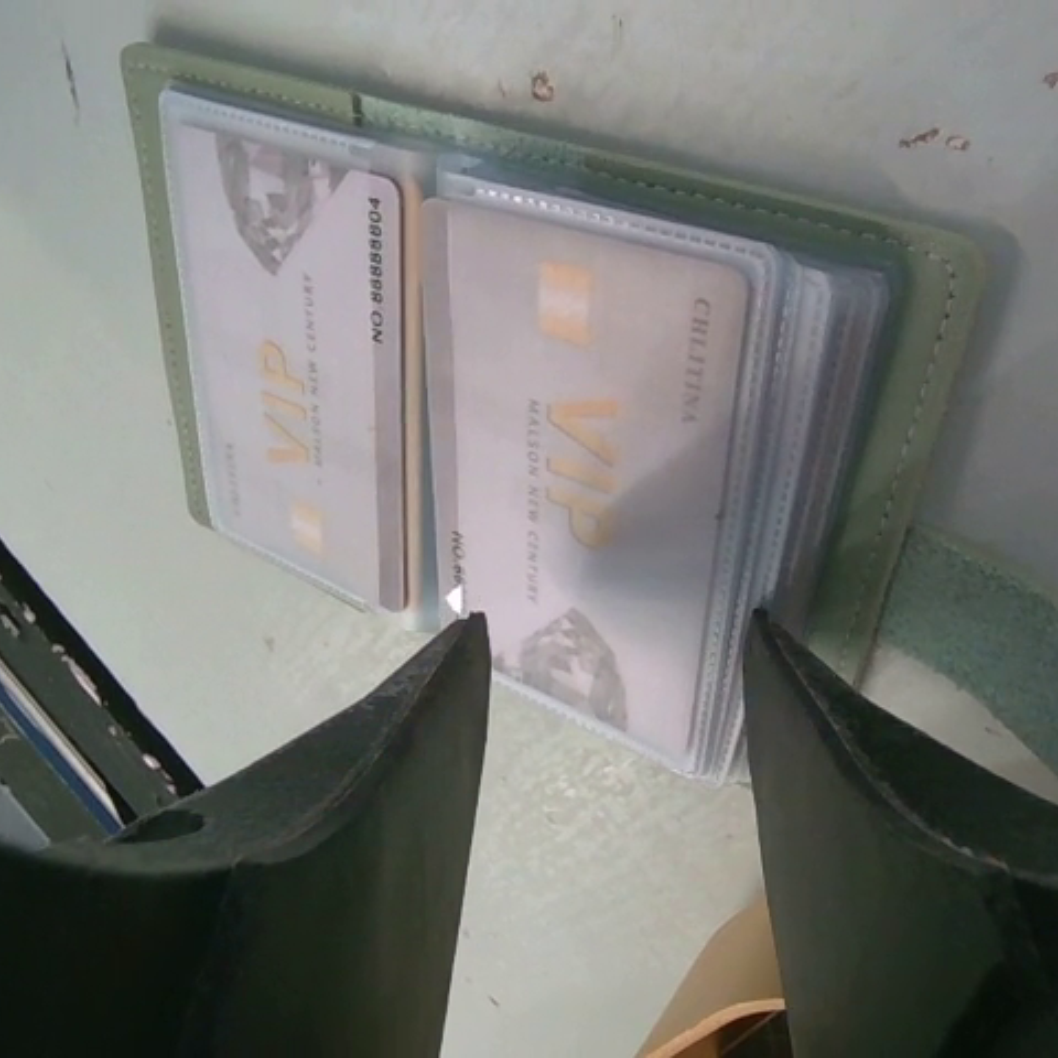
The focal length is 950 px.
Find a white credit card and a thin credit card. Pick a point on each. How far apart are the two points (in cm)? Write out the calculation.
White credit card: at (283, 214), depth ≈ 16.4 cm
Thin credit card: at (587, 325), depth ≈ 13.6 cm
Offset in the image plane ≈ 5.9 cm
Depth offset = 16.4 − 13.6 = 2.8 cm
Straight-line distance = √(offset in the image plane² + depth offset²) = √(5.9² + 2.8²) = 6.5 cm
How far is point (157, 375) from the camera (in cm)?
21.9
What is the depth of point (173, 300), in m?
0.196
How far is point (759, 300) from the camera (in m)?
0.122
